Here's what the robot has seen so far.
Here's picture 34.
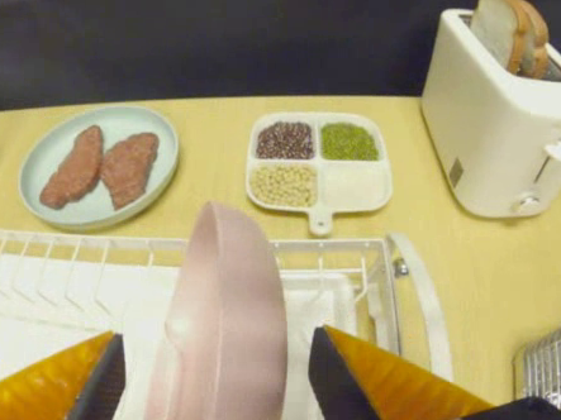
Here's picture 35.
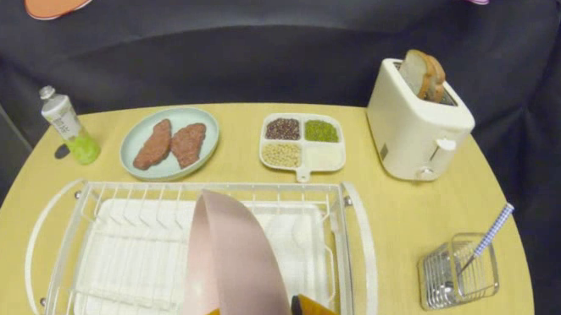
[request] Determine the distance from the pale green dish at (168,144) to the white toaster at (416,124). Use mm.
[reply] 444 mm
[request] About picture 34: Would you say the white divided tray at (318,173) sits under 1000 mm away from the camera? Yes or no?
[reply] Yes
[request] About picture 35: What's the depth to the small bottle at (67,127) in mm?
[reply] Maybe 407 mm.
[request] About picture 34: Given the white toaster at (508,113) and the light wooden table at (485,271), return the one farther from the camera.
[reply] That's the light wooden table.
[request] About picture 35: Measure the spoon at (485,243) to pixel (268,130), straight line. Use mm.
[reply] About 455 mm, straight-line.
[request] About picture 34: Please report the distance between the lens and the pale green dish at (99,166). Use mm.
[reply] It's roughly 443 mm from the lens.
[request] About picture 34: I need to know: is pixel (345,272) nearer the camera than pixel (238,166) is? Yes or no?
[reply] Yes
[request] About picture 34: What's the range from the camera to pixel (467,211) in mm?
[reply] Depth: 427 mm.
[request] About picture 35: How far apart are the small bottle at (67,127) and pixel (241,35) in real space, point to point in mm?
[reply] I get 439 mm.
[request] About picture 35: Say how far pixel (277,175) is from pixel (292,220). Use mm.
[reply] Close to 115 mm.
